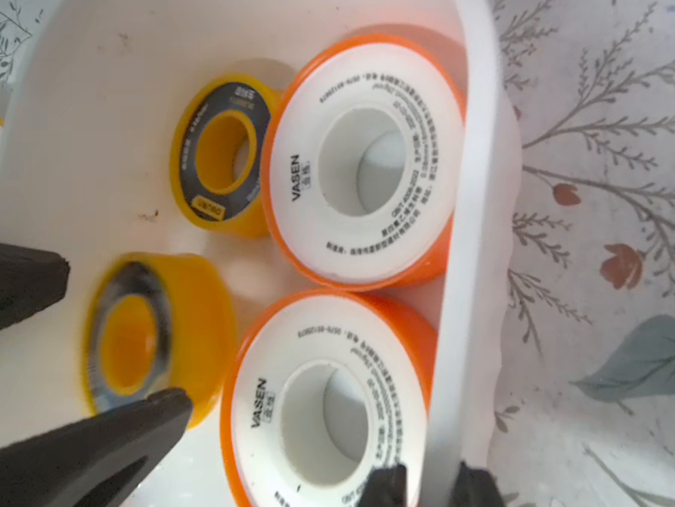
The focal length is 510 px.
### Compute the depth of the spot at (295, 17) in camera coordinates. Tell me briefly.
The distance between the lens and the spot at (295, 17) is 16.9 centimeters.

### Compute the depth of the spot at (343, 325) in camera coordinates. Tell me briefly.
The distance between the lens and the spot at (343, 325) is 14.8 centimeters.

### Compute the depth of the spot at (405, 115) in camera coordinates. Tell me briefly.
The distance between the lens and the spot at (405, 115) is 14.0 centimeters.

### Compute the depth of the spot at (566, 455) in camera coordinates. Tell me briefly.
The distance between the lens and the spot at (566, 455) is 13.6 centimeters.

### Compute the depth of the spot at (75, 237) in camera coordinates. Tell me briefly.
The distance between the lens and the spot at (75, 237) is 19.6 centimeters.

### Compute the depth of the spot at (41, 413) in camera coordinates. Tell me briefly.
The distance between the lens and the spot at (41, 413) is 19.9 centimeters.

